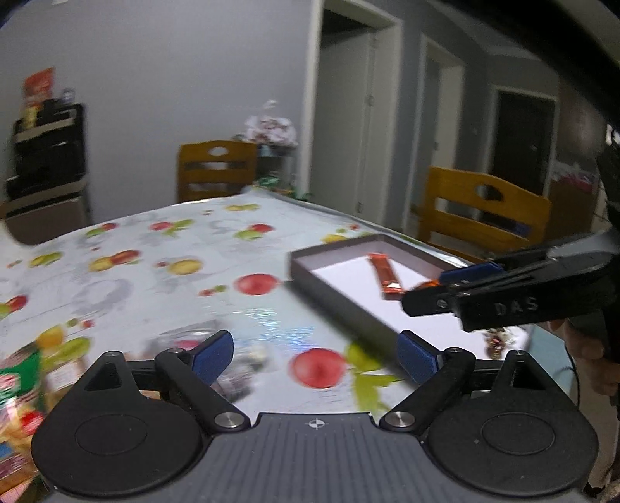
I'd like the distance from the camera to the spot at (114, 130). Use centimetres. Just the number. 103.6
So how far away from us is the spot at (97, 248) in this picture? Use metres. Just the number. 0.454
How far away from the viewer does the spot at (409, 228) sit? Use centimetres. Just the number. 307.6
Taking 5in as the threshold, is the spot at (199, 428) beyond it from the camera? no
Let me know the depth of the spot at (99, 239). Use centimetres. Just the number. 49.2
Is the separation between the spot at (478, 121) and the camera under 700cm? yes
